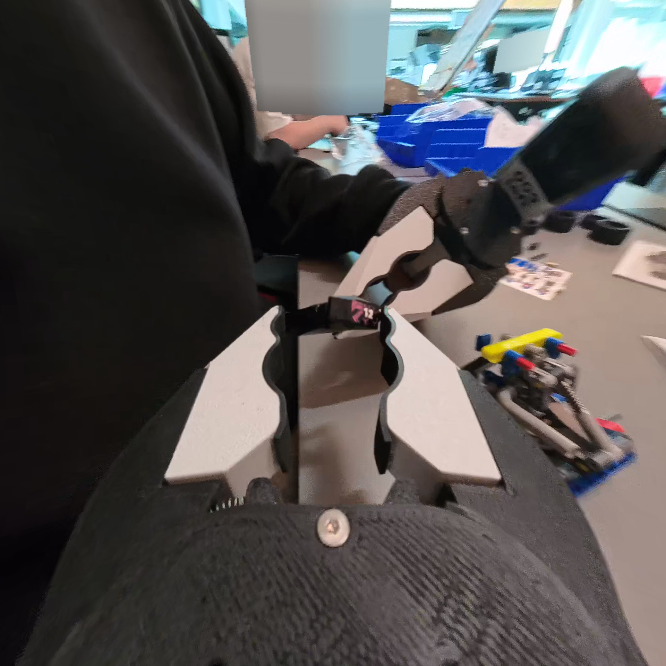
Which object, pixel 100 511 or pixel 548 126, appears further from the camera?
pixel 548 126

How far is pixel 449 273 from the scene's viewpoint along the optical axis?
19.0cm

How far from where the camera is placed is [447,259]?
0.21 meters

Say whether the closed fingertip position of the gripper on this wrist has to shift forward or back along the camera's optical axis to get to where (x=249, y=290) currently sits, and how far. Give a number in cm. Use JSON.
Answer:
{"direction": "forward", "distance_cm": 6.5}

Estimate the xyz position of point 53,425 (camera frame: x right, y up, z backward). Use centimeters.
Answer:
(-11.8, -3.9, -11.8)

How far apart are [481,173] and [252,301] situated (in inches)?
7.65

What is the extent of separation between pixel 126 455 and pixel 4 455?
9.0 centimetres

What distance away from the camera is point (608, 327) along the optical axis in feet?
0.90

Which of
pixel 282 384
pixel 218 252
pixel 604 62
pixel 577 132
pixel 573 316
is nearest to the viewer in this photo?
pixel 577 132

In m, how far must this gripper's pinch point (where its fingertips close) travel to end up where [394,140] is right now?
0.96

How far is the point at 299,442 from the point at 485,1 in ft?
5.41

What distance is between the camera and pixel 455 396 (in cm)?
8.1

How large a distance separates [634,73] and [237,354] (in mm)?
200

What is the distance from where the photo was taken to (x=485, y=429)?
0.07 m

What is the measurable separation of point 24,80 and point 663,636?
14.14 inches

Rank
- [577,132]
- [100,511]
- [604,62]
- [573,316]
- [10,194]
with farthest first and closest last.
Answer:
[604,62], [573,316], [577,132], [10,194], [100,511]

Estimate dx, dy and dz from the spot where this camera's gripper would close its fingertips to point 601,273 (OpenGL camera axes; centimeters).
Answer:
(33.7, 6.0, -19.9)

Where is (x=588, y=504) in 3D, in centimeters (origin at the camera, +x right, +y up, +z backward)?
(14.6, -9.8, -16.0)

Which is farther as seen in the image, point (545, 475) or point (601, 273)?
point (601, 273)

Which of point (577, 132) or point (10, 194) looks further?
point (577, 132)

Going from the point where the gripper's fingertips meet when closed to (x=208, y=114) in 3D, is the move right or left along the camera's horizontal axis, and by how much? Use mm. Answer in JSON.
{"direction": "left", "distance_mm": 93}

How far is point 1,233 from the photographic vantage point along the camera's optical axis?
0.11m

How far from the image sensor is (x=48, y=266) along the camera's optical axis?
0.12 m

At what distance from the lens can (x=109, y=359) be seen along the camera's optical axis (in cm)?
13.6

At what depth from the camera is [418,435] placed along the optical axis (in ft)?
0.23

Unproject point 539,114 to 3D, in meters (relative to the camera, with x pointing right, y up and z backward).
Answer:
(1.867, 1.973, -2.521)

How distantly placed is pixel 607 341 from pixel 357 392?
244mm
